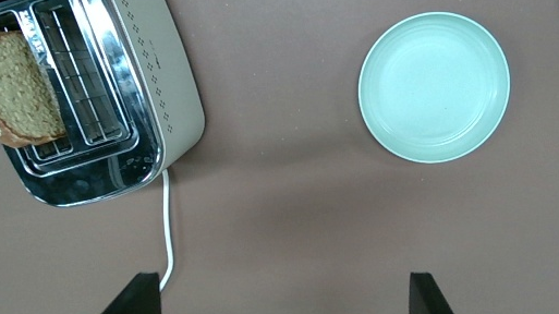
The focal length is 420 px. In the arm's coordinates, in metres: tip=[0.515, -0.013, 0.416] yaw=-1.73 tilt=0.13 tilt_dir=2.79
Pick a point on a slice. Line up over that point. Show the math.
Slice: at (8, 92)
Spot straight below the gripper: (313, 101)
Offset right in the picture ≈ -0.266 m
Offset up in the picture ≈ 0.046 m
Picture right, in the arm's axes = (cos(yaw), sin(yaw)) = (cos(-1.73), sin(-1.73)) = (-0.159, -0.987)
Picture up, in the arm's axes = (-sin(yaw), cos(yaw)) = (0.987, -0.159)
Move = offset right × picture right + offset up × picture up = -0.266 × (-0.159, -0.987) + 0.046 × (0.987, -0.159) = (0.088, 0.255) m
New position = tip + move = (0.515, -0.013) + (0.088, 0.255) = (0.603, 0.242) m
Distance to move = √(0.088² + 0.255²) = 0.270 m
Lined up to begin with (within 0.02 m)? 0.270 ≥ 0.02, so no
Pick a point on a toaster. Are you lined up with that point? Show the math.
Toaster: at (93, 15)
Spot straight below the gripper: (313, 101)
Offset right in the picture ≈ -0.195 m
Offset up in the picture ≈ 0.112 m
Picture right, in the arm's axes = (cos(yaw), sin(yaw)) = (cos(-1.73), sin(-1.73)) = (-0.159, -0.987)
Picture up, in the arm's axes = (-sin(yaw), cos(yaw)) = (0.987, -0.159)
Move = offset right × picture right + offset up × picture up = -0.195 × (-0.159, -0.987) + 0.112 × (0.987, -0.159) = (0.142, 0.175) m
New position = tip + move = (0.515, -0.013) + (0.142, 0.175) = (0.657, 0.162) m
Distance to move = √(0.142² + 0.175²) = 0.225 m
Lined up (within 0.02 m)? 0.225 ≥ 0.02, so no
